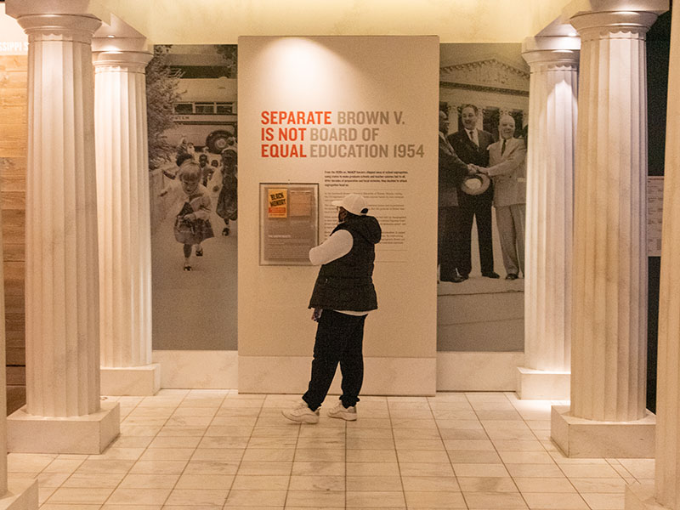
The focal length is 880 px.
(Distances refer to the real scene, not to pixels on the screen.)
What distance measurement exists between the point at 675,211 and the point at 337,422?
4115mm

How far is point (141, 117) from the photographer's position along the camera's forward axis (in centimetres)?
854

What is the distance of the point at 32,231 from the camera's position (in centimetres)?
644

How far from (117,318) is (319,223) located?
83.9 inches

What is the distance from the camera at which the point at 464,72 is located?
870 centimetres

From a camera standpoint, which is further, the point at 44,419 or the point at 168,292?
the point at 168,292

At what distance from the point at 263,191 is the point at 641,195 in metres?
3.60

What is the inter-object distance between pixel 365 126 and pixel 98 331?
328 centimetres

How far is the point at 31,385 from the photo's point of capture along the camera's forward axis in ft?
21.4

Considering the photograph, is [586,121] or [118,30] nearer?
[586,121]

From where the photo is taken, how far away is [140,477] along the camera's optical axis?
598 cm

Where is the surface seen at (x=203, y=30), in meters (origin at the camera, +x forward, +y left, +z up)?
(8.93, 1.38, 2.28)

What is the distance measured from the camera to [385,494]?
5642 mm

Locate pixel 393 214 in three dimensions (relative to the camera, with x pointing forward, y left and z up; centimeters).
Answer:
(852, -51, 39)

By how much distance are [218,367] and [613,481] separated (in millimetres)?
4283

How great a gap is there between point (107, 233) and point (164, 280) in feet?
2.59

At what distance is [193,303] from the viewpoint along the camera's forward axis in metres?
8.87

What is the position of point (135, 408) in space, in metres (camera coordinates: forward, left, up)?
(8.00, 1.86, -1.39)

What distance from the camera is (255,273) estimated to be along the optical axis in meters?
8.57

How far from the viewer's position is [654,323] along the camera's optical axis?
885 cm
